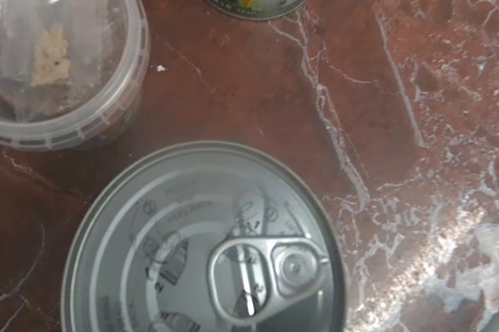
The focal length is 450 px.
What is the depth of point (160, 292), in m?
0.120
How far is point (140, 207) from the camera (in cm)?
12.3
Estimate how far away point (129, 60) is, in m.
0.148
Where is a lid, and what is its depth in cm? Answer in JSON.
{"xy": [202, 292], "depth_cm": 12.1}
